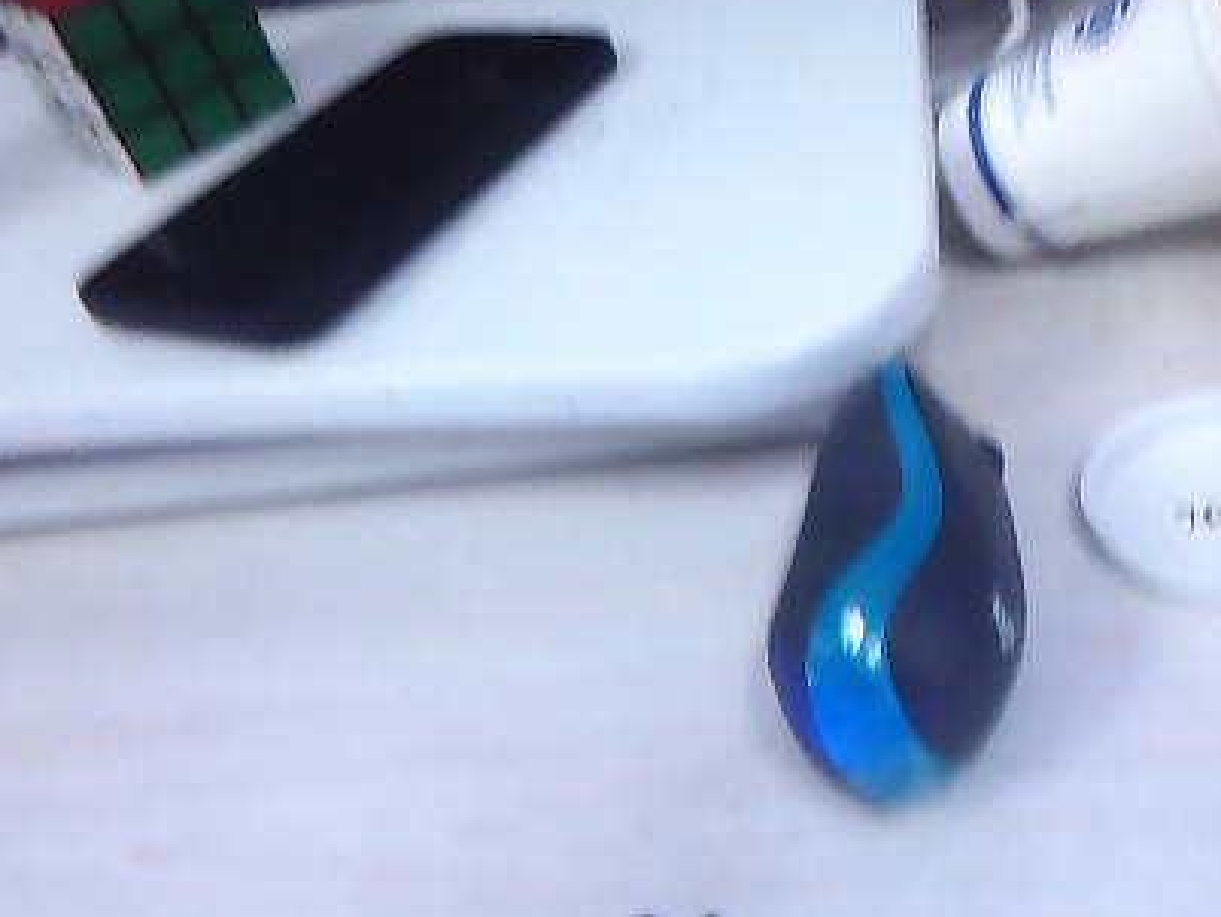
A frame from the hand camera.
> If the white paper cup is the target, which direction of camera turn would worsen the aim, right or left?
left
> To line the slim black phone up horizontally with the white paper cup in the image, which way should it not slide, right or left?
left
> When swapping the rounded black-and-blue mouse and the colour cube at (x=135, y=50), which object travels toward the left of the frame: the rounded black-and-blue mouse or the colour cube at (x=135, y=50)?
the rounded black-and-blue mouse
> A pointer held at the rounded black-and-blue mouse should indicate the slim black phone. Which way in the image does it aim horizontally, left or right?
left
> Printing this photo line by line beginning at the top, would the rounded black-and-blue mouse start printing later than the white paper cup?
yes
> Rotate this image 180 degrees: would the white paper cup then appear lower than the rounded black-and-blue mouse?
yes
